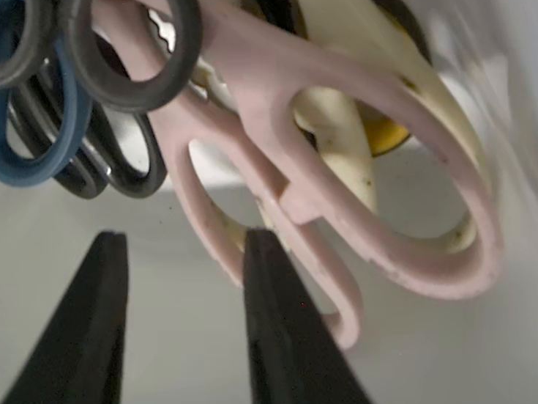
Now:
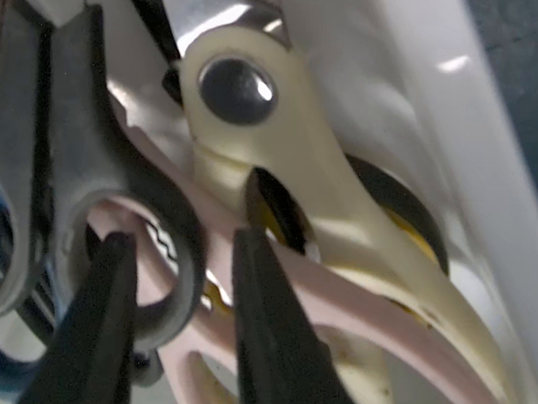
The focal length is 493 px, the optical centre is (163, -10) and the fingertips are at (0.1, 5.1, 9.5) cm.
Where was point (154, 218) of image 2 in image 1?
out of view
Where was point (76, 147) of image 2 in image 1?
out of view
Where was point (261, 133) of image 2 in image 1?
out of view
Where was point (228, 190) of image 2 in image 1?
out of view
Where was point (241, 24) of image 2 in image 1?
out of view
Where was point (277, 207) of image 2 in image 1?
[267, 7]
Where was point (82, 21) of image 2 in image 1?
out of view
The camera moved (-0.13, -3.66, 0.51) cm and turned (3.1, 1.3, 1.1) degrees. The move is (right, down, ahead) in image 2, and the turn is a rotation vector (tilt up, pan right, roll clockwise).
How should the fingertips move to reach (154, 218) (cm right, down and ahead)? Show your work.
Same point in image 1: out of view, so can't triangulate
Depth by eye ≈ 8.9 cm
Right of the camera ≈ -0.2 cm
Down from the camera ≈ 3.9 cm
From the fingertips = (right, down, depth) - fingertips = (-0.2, 3.9, 8.9) - (0.1, 5.1, 9.5) = (-0.3, -1.2, -0.6) cm
Would the fingertips close on that exact spot? maybe
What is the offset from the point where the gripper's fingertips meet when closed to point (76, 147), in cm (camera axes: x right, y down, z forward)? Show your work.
Same point in image 1: out of view, so can't triangulate
Depth by eye ≈ 9.2 cm
Right of the camera ≈ -1.6 cm
Down from the camera ≈ 2.7 cm
From the fingertips = (right, down, depth) - fingertips = (-1.6, 2.7, 9.2) - (0.1, 5.1, 9.5) = (-1.7, -2.4, -0.3) cm
Would the fingertips close on that exact spot? no
